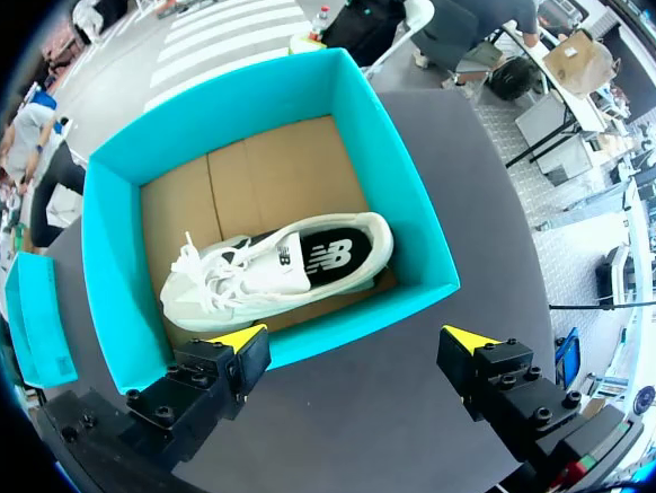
From the camera's point of view, which is nearer: pixel (427, 381) or the white sneaker at pixel (276, 264)?
white sneaker at pixel (276, 264)
Along the viewing direction, how far away is pixel (502, 194) in centimetres? Number only.
35.5
As seen in the photo, which lies farther from the camera: pixel (396, 310) or pixel (472, 404)?
pixel (396, 310)
